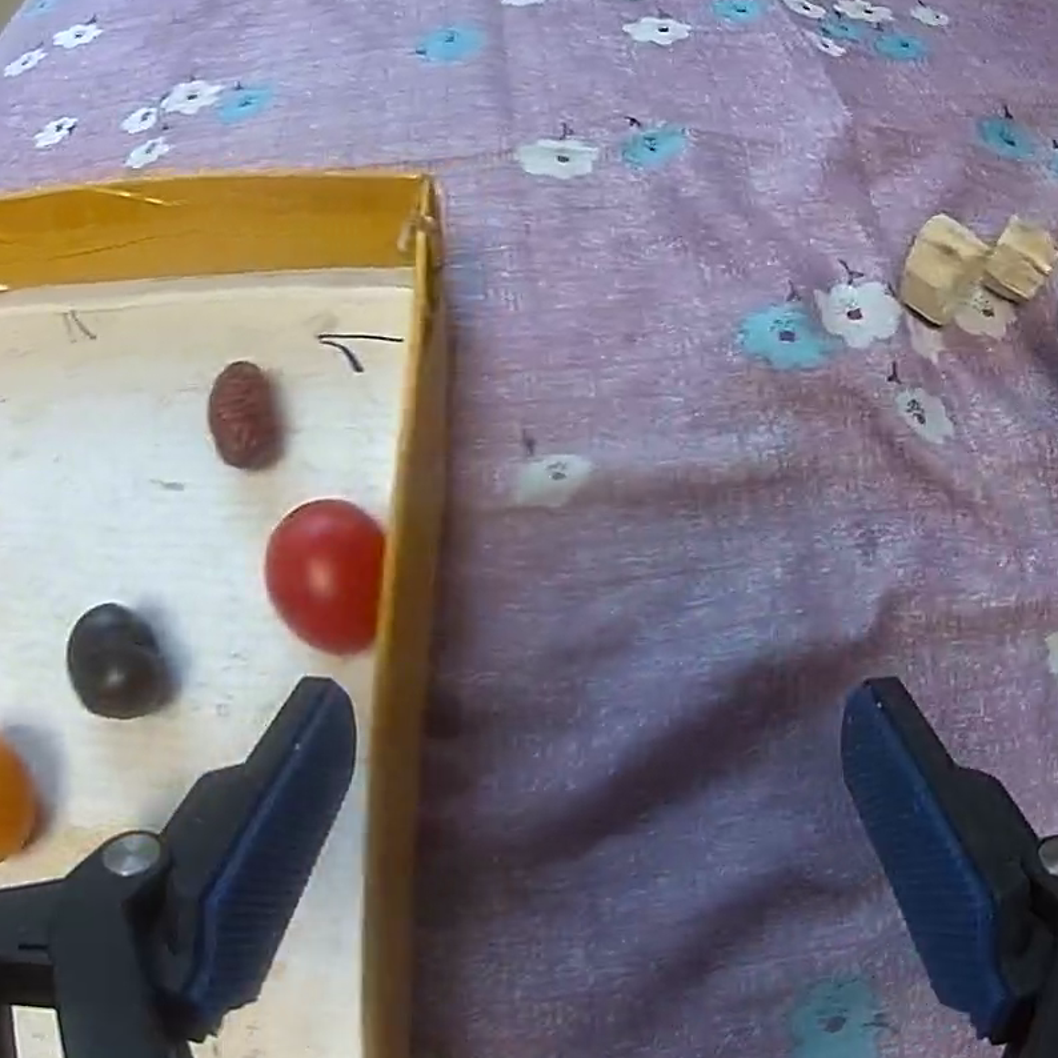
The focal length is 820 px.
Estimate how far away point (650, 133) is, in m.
0.26
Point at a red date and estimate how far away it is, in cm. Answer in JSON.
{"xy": [244, 417], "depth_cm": 18.7}
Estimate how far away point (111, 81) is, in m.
0.29
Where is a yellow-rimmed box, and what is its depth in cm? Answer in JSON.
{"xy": [413, 408], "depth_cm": 16.2}
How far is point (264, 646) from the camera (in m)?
0.17
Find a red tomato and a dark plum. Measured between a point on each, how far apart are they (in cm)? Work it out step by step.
Red tomato: pixel (324, 574), depth ≈ 15.8 cm
Dark plum: pixel (113, 661), depth ≈ 15.2 cm
Gap across the image ≈ 5.3 cm
Depth gap = 15.8 - 15.2 = 0.6 cm
Distance = √(gap across the image² + depth gap²) = √(5.3² + 0.6²) = 5.3 cm
